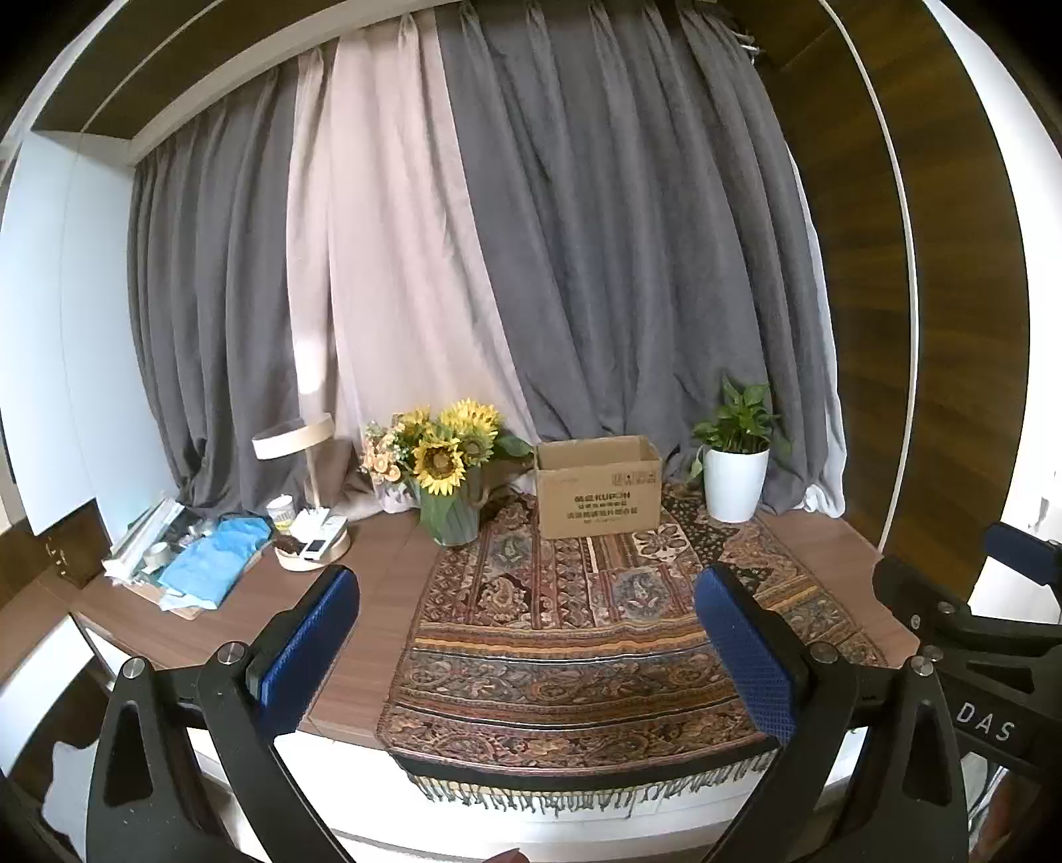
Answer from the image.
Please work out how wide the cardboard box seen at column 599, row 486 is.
230mm
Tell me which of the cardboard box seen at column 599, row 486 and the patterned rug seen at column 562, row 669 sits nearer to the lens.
the patterned rug
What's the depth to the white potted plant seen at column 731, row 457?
692mm
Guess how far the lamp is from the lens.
658mm
